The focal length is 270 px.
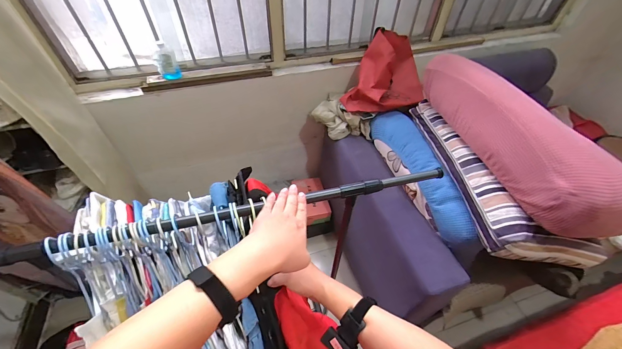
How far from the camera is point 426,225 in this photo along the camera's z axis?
3.325ft

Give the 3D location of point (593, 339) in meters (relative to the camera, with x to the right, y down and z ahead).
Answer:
(1.117, 0.655, 1.070)

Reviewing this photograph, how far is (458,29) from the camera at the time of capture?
58.73 inches

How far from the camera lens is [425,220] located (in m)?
1.028

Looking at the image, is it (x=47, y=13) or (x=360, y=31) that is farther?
(x=360, y=31)

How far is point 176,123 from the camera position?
1410 millimetres

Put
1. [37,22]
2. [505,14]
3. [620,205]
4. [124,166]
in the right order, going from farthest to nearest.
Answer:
[505,14], [124,166], [37,22], [620,205]

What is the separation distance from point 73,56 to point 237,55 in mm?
653

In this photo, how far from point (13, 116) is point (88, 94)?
39.4 centimetres

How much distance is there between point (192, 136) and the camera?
4.854 ft

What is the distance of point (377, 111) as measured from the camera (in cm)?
120.1

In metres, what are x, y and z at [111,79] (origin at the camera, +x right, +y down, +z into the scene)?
(-0.858, -0.411, 1.163)

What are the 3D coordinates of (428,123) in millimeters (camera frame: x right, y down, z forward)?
(478, -208, 1098)

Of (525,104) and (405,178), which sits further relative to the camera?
(525,104)

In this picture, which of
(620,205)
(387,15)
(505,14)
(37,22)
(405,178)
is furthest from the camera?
(505,14)

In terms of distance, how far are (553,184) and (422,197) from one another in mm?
383

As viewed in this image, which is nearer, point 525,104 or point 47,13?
point 525,104

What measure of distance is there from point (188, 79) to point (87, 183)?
0.570 metres

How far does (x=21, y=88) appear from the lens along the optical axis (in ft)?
2.469

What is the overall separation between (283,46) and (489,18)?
1232 millimetres

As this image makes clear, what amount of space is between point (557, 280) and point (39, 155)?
1843 mm

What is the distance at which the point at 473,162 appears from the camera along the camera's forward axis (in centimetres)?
93.5

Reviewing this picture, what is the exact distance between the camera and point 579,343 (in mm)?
1057
